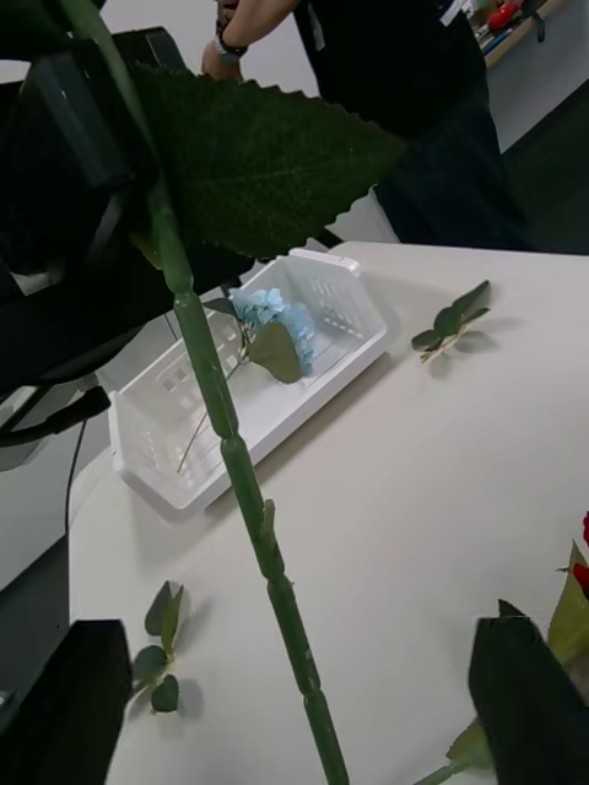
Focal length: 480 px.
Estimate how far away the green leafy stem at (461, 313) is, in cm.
60.1
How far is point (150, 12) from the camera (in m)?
1.86
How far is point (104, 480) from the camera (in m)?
0.83
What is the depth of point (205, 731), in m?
0.38
